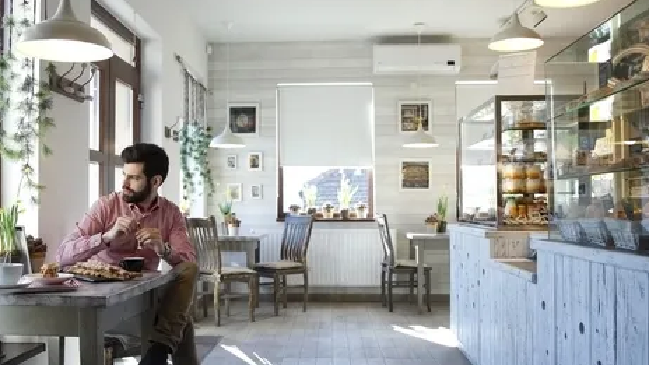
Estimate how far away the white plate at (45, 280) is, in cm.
225.9
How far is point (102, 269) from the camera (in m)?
2.383
